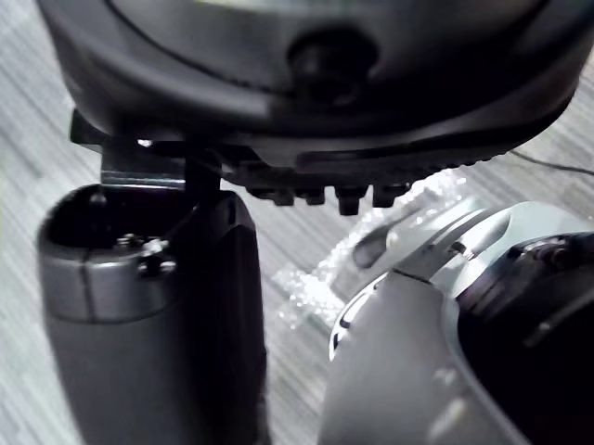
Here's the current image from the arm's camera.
Tell me the distance from the viewpoint to the spot at pixel (8, 384). Roughly is fine. 0.74m
Tell me the distance from the viewpoint to the spot at pixel (135, 170). Roughly is fine. 0.07m
Tell me the distance from the viewpoint to the spot at pixel (109, 400). Roughly is fine. 0.07m
